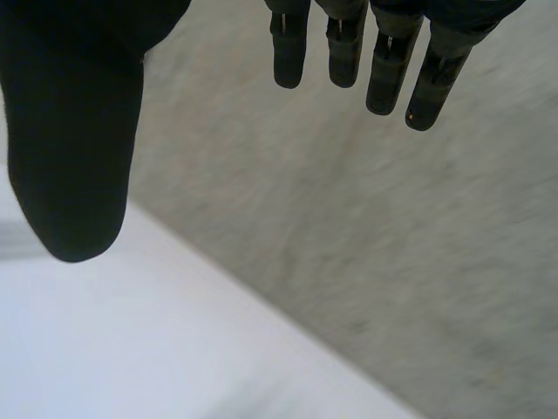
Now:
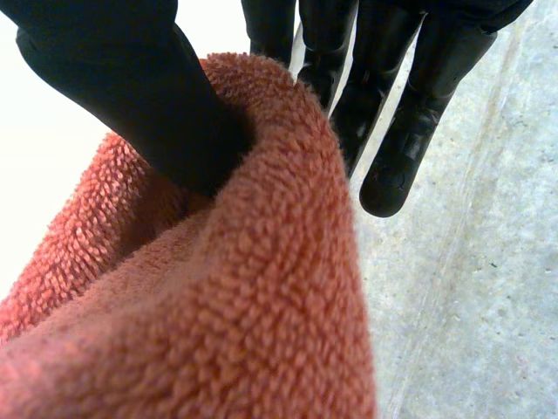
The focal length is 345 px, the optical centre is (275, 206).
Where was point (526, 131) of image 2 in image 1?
out of view
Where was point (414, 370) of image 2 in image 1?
[301, 216]
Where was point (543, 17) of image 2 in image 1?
out of view
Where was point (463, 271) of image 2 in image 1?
[361, 129]
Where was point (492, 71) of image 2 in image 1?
out of view
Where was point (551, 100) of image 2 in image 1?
out of view
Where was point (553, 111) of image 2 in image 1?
out of view
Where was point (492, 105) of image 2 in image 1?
out of view
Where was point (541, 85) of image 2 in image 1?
out of view
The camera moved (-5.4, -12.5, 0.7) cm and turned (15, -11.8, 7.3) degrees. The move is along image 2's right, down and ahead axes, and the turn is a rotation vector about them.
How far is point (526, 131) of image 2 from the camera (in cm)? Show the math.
Same point in image 1: out of view, so can't triangulate
Depth by eye: about 60.9 cm
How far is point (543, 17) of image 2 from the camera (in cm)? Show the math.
Same point in image 1: out of view, so can't triangulate
Depth by eye: about 62.3 cm
